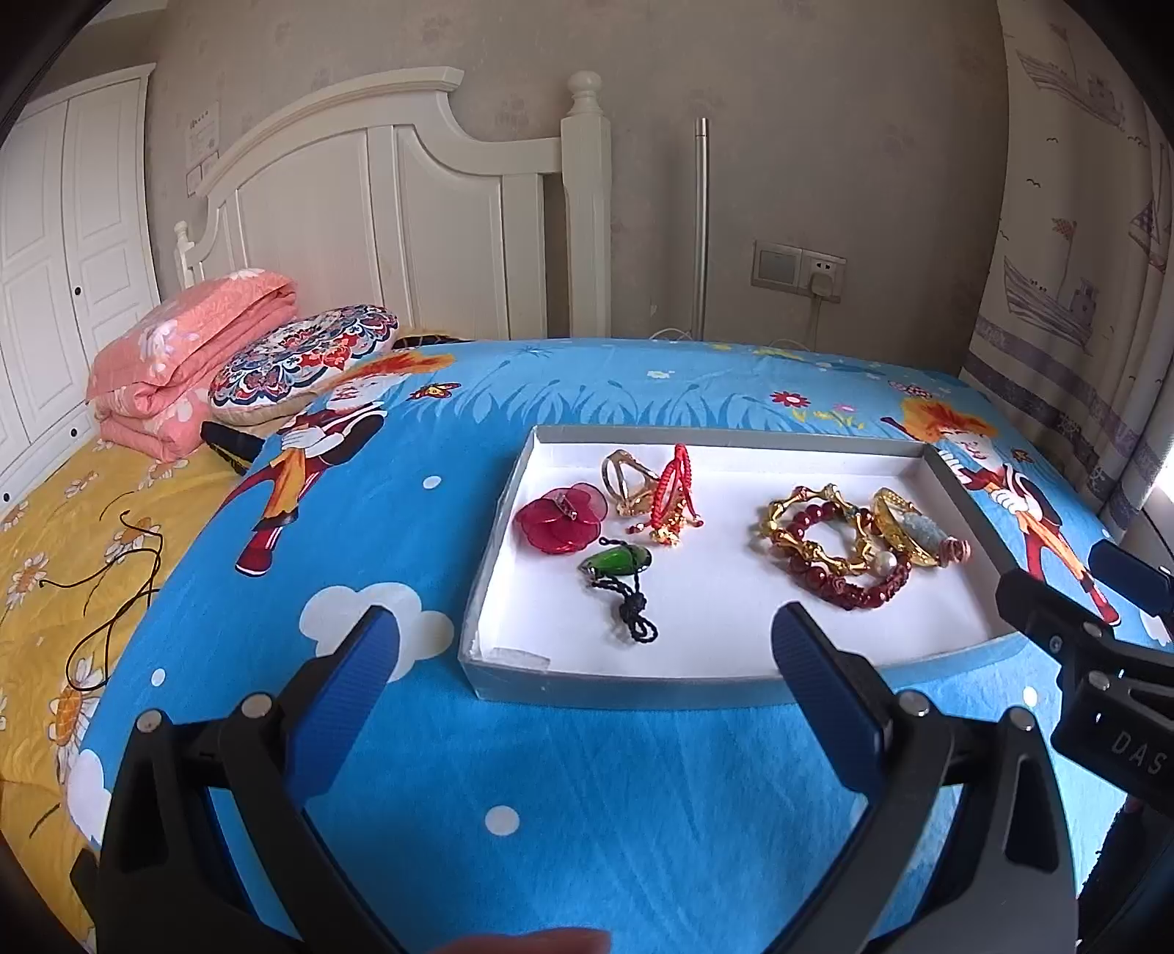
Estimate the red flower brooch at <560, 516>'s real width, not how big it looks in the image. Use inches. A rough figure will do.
2 in.

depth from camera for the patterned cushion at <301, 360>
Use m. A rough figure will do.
0.57 m.

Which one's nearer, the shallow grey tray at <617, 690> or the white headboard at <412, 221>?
The shallow grey tray.

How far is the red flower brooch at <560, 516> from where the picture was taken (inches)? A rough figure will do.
9 in.

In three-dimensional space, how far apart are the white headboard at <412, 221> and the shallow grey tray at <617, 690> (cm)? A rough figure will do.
95 cm.

